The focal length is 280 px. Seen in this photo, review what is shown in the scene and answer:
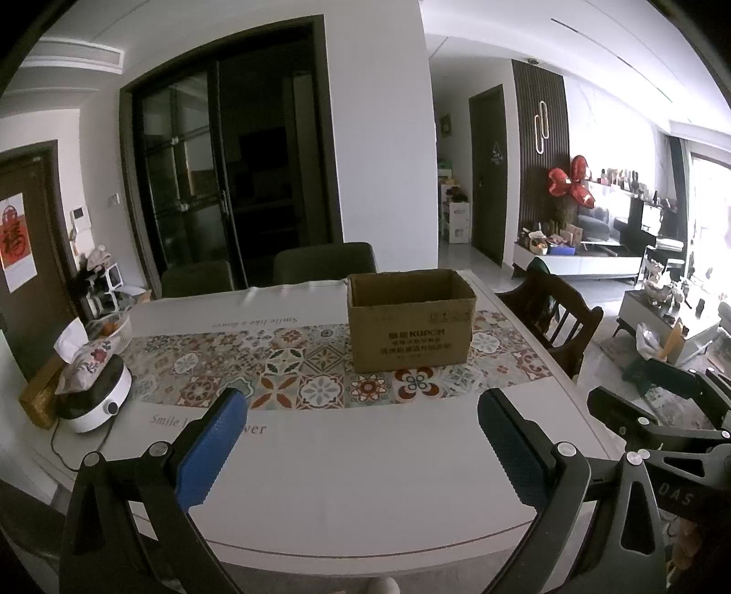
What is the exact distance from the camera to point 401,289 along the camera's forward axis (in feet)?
2.000

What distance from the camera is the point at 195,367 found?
1.930 feet

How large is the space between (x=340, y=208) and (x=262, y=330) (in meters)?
1.080

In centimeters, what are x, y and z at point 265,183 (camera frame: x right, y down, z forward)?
(-63.1, -83.3, 163.0)

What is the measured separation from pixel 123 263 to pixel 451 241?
386.7 cm

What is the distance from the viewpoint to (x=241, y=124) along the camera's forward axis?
4.602 feet

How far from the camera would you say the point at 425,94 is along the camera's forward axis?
125.3cm

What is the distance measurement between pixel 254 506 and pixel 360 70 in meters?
1.860

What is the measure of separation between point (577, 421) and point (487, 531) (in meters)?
0.263

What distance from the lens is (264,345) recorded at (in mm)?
656

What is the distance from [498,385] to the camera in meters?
0.476

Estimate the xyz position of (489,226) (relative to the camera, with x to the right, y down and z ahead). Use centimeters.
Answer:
(155.1, -103.1, 307.9)

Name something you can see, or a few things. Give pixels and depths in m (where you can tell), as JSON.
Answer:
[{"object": "basket", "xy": [112, 327]}, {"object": "white table", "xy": [343, 480], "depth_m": 0.343}, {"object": "open brown cardboard box", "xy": [410, 320], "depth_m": 0.485}, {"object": "white round appliance", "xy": [98, 407]}, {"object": "tiled runner", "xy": [293, 366], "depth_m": 0.582}]

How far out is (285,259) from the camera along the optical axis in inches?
38.75

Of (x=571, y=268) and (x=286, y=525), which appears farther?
(x=571, y=268)

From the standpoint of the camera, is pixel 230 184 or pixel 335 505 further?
pixel 230 184

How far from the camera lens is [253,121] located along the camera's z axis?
1.412 metres

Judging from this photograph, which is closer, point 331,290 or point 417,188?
point 331,290
